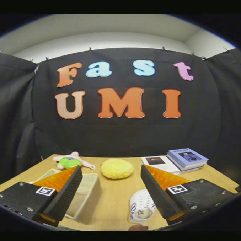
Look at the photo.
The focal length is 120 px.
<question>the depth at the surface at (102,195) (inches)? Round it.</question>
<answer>15 in.</answer>
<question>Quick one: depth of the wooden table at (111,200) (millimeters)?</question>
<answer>352 mm.</answer>
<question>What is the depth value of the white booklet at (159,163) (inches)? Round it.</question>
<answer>26 in.</answer>
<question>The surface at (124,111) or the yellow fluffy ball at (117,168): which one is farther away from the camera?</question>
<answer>The surface at (124,111).</answer>
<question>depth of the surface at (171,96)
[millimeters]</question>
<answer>920 mm.</answer>
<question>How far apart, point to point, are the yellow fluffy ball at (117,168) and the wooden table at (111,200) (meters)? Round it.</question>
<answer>0.18 m.</answer>
